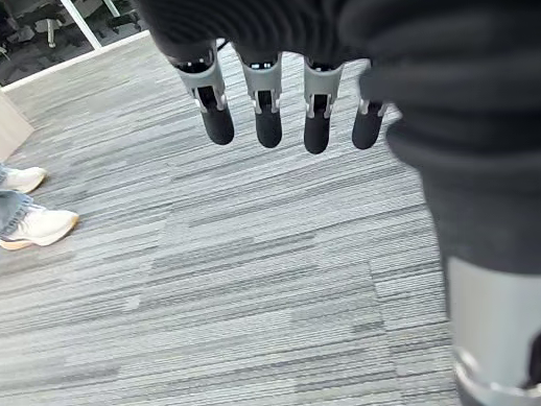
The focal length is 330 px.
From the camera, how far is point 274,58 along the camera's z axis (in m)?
0.143

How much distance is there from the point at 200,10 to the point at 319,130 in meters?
0.109

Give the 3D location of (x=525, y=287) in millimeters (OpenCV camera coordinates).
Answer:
(47, 15, 58)

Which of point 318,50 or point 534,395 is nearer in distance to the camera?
point 534,395

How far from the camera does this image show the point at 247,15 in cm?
7.9

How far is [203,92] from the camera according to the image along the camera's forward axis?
0.454 ft

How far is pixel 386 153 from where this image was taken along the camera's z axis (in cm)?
62.7

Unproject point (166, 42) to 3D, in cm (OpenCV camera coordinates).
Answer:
(-2.8, -4.4, 9.2)

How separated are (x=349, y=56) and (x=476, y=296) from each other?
0.070m

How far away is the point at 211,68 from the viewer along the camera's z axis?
123 mm

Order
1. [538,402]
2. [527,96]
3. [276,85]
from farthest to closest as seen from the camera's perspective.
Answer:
[276,85] → [538,402] → [527,96]

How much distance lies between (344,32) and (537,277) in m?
0.058

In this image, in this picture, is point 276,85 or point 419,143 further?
point 276,85

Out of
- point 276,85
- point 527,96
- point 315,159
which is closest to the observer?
point 527,96

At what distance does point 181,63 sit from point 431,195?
89 mm

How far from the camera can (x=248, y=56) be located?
0.442ft

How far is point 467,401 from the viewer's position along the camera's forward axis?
7.7cm

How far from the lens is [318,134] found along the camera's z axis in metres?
0.181

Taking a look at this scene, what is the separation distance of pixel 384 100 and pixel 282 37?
0.035 meters

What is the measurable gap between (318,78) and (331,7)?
0.086 metres

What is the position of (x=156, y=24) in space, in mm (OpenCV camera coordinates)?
(-28, -44, 85)

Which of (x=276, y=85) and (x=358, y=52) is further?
(x=276, y=85)

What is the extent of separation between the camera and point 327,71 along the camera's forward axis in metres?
0.143
